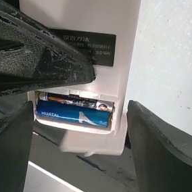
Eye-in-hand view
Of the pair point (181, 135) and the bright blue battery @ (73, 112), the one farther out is the bright blue battery @ (73, 112).
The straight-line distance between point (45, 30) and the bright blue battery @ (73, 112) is 5 centimeters.
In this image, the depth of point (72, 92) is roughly 14 centimeters.
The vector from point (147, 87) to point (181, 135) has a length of 25 centimeters.
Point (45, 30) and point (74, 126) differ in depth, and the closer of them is point (45, 30).
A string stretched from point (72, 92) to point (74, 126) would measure 2 centimeters.
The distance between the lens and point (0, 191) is 9 centimeters.
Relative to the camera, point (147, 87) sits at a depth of 34 centimeters.
